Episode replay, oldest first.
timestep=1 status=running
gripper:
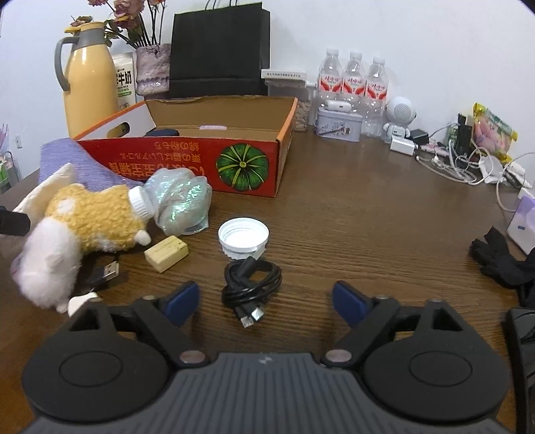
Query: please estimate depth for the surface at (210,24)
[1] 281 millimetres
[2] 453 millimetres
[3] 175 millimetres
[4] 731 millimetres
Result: 2
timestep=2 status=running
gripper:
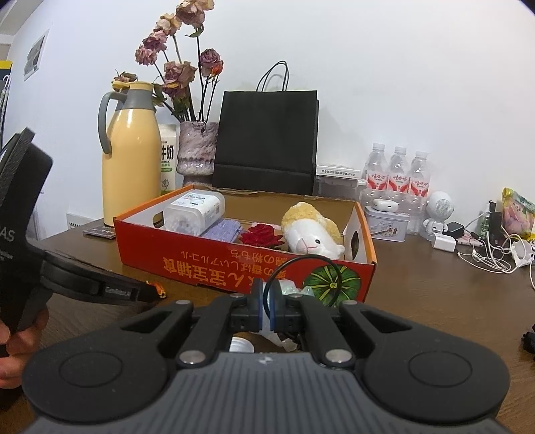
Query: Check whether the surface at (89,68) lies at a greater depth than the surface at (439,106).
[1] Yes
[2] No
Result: 1
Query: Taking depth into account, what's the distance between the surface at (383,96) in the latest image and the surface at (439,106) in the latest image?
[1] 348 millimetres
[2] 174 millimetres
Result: 2
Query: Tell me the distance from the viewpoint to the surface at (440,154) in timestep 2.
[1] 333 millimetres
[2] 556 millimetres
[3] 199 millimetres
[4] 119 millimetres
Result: 2
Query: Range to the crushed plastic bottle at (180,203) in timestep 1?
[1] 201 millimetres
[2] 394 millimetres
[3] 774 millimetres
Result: 1
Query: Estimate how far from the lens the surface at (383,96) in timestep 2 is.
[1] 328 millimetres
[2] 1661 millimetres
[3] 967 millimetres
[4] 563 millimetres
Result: 4
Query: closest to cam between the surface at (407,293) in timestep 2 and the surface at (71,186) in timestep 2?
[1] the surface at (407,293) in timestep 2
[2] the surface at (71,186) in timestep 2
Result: 1
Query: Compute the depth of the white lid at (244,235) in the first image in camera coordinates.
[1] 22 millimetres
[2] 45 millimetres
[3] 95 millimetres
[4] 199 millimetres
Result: 4
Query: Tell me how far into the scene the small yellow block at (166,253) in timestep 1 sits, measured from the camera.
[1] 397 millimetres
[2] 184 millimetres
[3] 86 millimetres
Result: 2
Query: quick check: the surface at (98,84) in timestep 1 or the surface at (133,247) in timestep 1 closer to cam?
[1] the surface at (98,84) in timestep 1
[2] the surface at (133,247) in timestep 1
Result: 2
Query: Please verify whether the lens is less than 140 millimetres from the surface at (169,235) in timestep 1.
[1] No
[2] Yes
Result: 1
